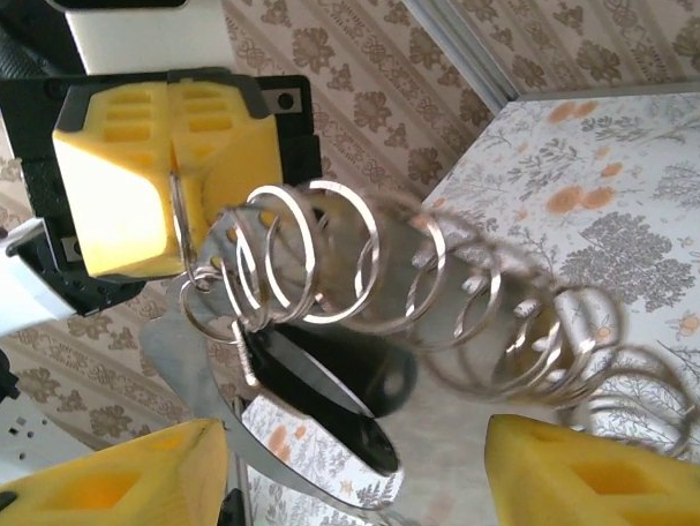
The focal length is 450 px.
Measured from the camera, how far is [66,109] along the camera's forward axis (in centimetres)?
11.1

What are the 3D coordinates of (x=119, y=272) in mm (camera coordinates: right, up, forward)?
(-53, -2, 103)

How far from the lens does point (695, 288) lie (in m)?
0.338

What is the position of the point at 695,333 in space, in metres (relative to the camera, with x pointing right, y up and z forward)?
(0.248, -0.051, 0.319)

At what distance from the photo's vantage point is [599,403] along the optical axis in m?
0.339

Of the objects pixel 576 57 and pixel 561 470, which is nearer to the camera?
pixel 561 470

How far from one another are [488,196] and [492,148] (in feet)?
0.377

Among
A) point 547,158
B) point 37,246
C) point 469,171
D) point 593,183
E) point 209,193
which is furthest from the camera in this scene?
point 469,171

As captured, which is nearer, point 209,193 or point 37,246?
point 209,193

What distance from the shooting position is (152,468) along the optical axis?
6.9 centimetres

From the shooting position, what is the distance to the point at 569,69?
0.638 m

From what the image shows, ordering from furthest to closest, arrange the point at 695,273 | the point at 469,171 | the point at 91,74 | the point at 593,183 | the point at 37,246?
the point at 469,171, the point at 593,183, the point at 695,273, the point at 37,246, the point at 91,74

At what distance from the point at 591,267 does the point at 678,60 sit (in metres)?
0.275

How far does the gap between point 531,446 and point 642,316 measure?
34.8 cm

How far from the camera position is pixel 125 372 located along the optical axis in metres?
0.772

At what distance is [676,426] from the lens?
293 mm

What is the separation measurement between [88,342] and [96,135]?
29.90 inches

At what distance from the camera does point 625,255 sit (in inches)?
15.82

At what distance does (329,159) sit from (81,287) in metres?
0.556

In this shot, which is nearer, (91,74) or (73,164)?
(73,164)

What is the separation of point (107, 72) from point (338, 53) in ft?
2.076

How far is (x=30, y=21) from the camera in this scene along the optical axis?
18.8 centimetres

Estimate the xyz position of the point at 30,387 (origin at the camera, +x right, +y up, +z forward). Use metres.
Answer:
(-0.528, -0.205, 0.735)
